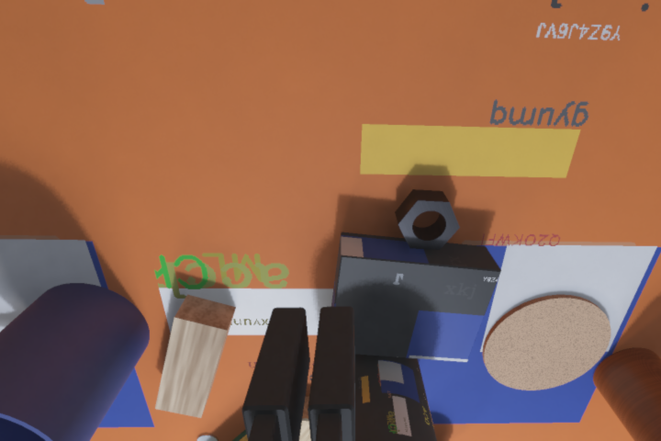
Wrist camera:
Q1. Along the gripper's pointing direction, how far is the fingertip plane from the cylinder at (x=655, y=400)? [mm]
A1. About 114 mm.

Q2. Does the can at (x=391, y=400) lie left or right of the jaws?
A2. Right.

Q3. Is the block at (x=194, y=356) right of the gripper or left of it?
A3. Left.

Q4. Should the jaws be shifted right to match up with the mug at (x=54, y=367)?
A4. No.

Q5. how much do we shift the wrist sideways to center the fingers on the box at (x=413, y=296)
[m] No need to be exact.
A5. 0.05 m to the right.

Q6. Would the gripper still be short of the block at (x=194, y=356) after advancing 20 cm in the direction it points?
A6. No.

